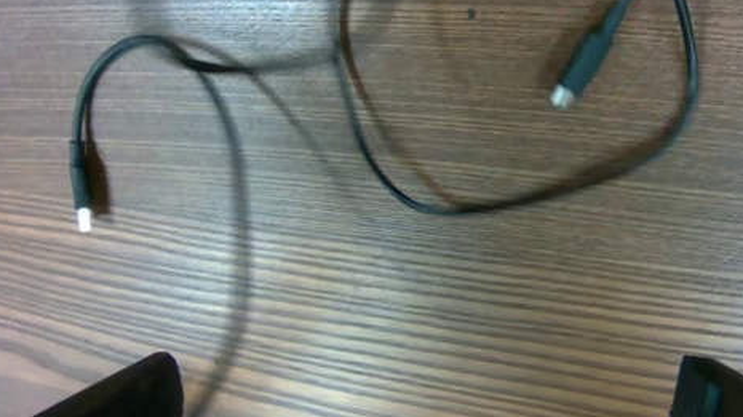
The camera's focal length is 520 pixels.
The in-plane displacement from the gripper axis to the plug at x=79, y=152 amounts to 19.1 centimeters left and 2.2 centimeters down.
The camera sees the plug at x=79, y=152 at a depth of 27.1 centimeters.
